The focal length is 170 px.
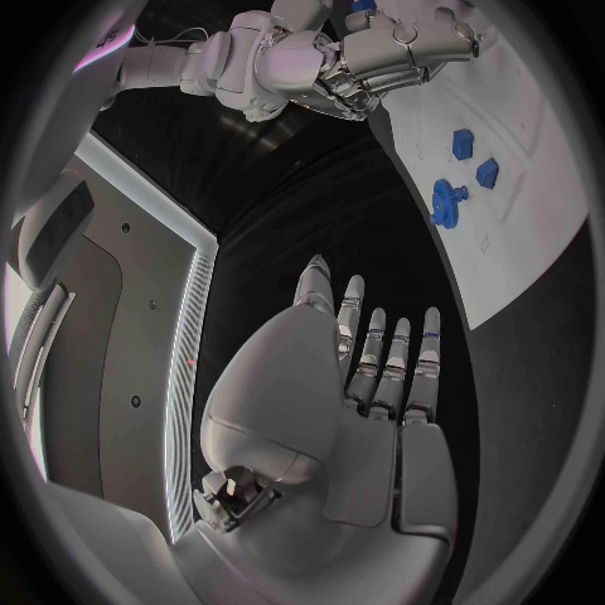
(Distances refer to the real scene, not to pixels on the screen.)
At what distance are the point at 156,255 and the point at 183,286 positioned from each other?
0.33 meters

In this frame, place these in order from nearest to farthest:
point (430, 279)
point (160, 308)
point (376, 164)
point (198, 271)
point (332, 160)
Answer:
point (430, 279)
point (376, 164)
point (332, 160)
point (160, 308)
point (198, 271)

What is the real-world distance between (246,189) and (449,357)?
1457 millimetres

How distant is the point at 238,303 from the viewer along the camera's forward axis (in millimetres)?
1133

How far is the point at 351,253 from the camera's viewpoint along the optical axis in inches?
28.58

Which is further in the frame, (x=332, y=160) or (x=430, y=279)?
(x=332, y=160)

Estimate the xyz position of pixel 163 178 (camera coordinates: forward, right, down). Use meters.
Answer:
(1.009, -1.187, -0.846)

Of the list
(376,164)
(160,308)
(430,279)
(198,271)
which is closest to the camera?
(430,279)

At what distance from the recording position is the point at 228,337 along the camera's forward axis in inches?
43.96

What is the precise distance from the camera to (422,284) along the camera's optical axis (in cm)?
53.0

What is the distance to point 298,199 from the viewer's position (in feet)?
3.28

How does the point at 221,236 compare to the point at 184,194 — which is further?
the point at 221,236

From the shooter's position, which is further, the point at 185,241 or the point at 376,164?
the point at 185,241

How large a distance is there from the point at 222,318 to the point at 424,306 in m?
1.27

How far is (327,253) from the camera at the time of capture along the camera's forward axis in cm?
79.6

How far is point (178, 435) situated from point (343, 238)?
1.70 m

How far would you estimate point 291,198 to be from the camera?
103.7cm

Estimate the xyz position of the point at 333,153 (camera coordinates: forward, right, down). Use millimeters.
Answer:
(915, 193, -760)

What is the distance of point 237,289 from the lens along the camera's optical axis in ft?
3.87

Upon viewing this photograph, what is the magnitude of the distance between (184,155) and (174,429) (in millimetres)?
1744

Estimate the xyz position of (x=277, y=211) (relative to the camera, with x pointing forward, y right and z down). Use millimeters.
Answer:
(1093, -171, -500)

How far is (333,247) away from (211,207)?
1218mm

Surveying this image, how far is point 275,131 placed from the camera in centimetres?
82.1
